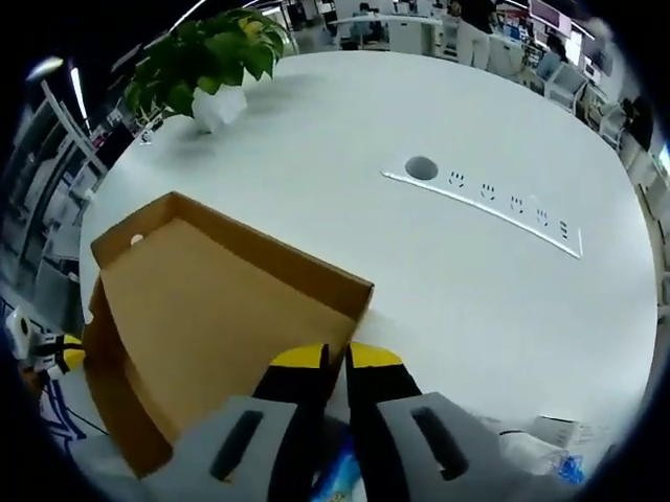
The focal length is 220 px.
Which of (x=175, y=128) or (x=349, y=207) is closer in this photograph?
(x=349, y=207)

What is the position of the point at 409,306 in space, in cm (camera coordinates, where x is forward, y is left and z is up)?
(17.6, -6.3, -5.1)

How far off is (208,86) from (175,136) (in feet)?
1.242

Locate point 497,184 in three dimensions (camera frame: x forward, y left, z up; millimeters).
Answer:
(213, -201, 78)

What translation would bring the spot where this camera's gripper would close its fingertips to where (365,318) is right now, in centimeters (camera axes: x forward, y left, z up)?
(5.2, -1.4, -0.5)

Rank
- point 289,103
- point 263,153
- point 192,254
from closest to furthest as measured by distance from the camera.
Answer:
point 192,254 < point 263,153 < point 289,103

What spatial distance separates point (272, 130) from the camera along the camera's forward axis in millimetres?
344

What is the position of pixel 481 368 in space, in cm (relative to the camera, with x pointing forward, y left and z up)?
(13.7, -12.4, -10.4)

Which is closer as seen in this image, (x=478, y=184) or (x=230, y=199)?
(x=478, y=184)

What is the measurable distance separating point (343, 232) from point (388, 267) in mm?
57

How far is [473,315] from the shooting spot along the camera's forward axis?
16.0 centimetres

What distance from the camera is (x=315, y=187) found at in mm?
256

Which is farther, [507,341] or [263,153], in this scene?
[263,153]

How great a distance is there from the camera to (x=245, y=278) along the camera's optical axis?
0.192 meters

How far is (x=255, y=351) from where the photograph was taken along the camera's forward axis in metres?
0.148

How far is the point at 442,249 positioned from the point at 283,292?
0.151 metres

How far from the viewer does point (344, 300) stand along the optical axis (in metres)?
0.160

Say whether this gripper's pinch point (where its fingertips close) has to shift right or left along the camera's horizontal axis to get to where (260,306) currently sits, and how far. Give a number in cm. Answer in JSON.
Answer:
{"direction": "left", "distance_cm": 7.5}

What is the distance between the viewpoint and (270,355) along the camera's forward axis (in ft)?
0.481

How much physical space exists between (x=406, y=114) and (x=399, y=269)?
265 millimetres

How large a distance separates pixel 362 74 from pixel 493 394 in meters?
0.621

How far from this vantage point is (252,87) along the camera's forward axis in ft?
1.695

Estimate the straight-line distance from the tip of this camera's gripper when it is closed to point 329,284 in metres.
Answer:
0.046

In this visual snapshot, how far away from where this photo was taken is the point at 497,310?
0.156 meters

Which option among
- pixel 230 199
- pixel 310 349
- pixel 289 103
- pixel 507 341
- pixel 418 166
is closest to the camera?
pixel 310 349

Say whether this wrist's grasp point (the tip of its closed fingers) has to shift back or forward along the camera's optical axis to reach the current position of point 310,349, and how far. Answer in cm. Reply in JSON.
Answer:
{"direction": "back", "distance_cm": 2.7}

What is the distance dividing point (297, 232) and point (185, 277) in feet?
0.432
